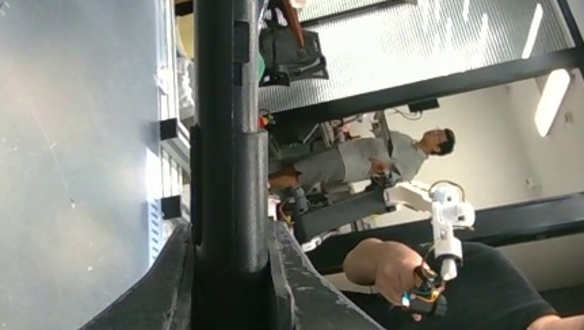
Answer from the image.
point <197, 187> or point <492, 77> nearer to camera Point <197, 187> is nearer the lens.
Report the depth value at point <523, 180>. I'd estimate 4.26 meters.
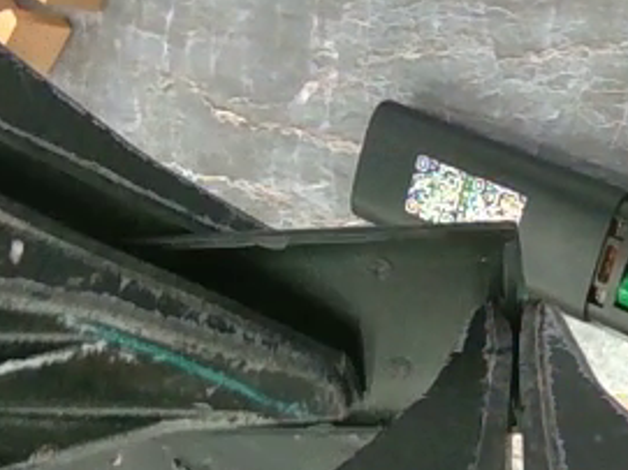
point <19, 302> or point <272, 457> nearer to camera Point <19, 302> is nearer the lens.
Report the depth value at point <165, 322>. I'd estimate 0.14 meters.
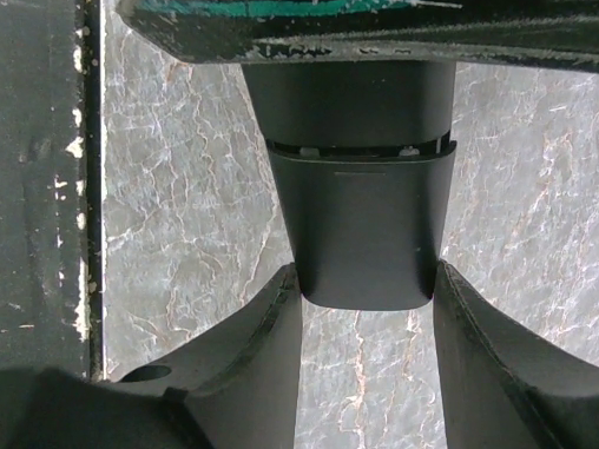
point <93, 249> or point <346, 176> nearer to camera Point <346, 176> is nearer the lens.
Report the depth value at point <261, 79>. I'd estimate 0.09 meters.
